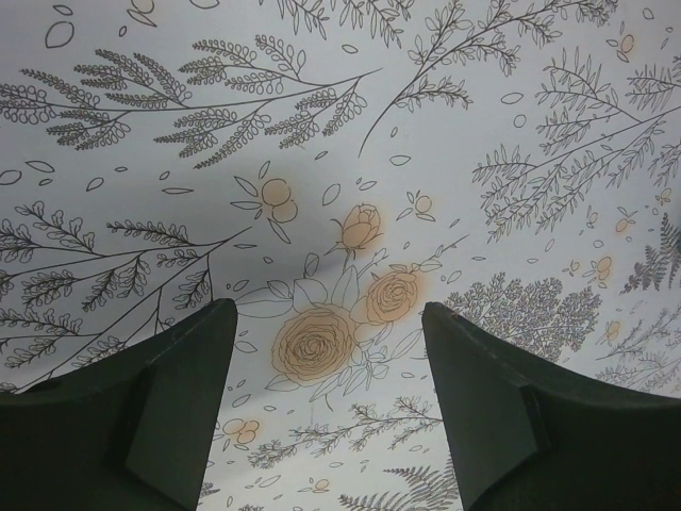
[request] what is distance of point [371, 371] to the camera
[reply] The camera is separated from point [371, 371] by 20.4 cm.
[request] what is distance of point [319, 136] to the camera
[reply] The camera is separated from point [319, 136] by 14.8 cm.
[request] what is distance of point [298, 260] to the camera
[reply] The camera is separated from point [298, 260] by 16.4 cm.
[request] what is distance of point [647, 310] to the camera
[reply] The camera is separated from point [647, 310] by 28.1 cm.
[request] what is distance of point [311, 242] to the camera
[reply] The camera is separated from point [311, 242] by 16.3 cm.
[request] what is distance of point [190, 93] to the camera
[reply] The camera is separated from point [190, 93] by 12.7 cm.
